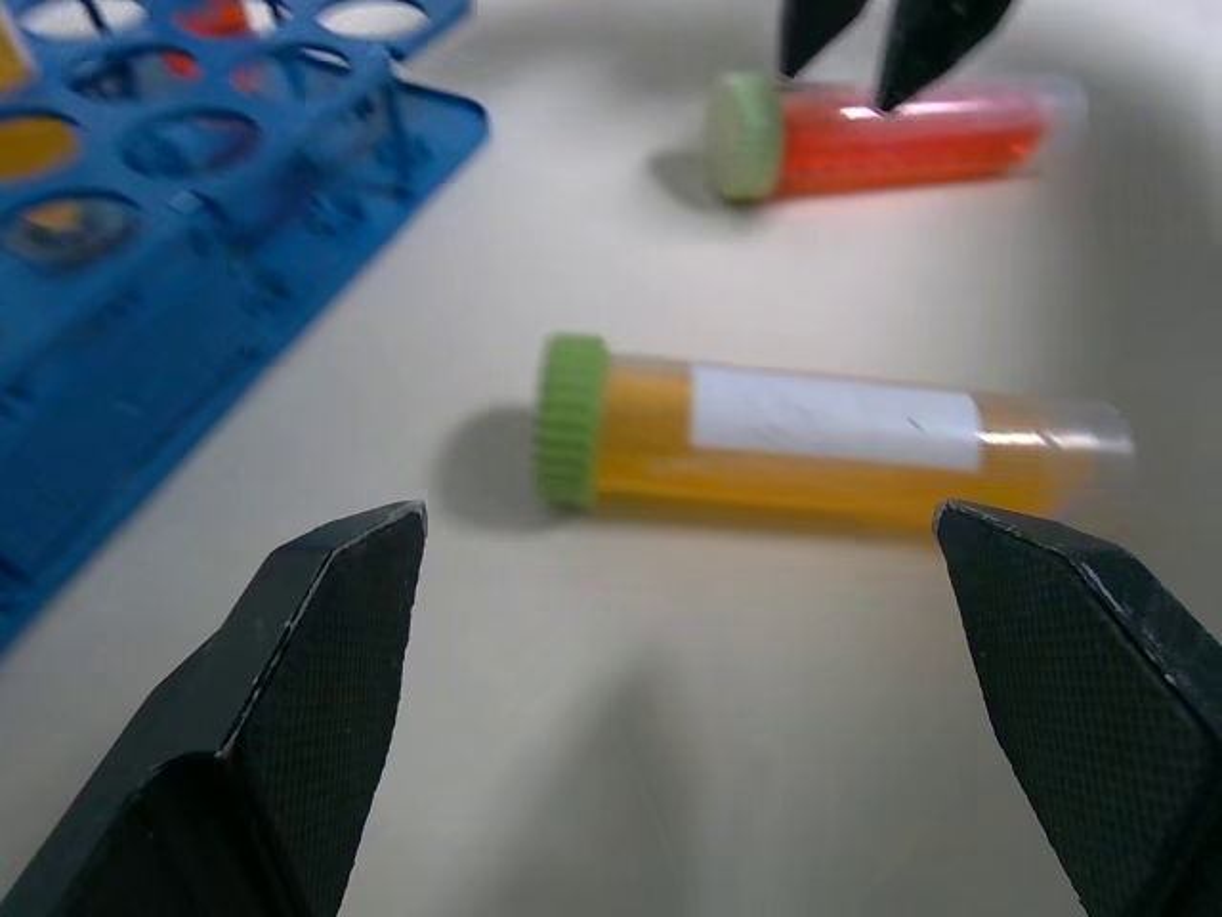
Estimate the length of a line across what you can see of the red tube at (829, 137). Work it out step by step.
True span ~ 10.5 cm
Endpoints: (705, 137), (1041, 137)
Span in the image = 1041 - 705 = 336 px
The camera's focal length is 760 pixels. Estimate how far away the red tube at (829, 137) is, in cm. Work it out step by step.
Distance from the camera = focal length * true span / span in the image = 760 * 10.5 / 336 = 23.8 cm
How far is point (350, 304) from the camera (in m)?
0.195
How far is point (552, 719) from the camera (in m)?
0.131
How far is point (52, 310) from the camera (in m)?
0.133
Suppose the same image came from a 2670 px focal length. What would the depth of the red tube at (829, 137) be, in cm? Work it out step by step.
Distance from the camera = focal length * true span / span in the image = 2670 * 10.5 / 336 = 83.4 cm
